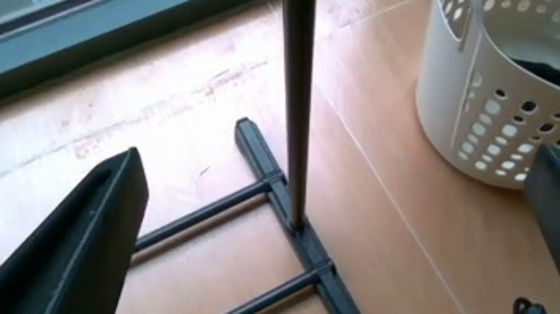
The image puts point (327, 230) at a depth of 84 centimetres.
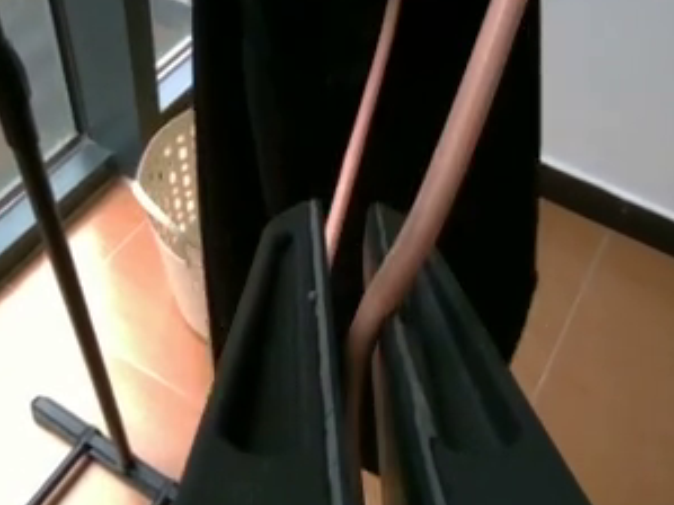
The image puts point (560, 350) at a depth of 142 centimetres.
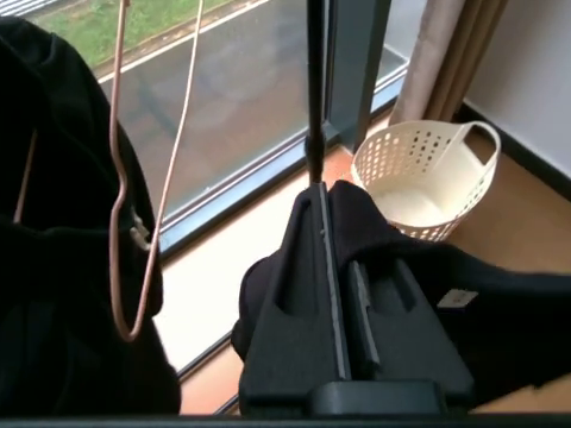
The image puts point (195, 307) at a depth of 134 centimetres.
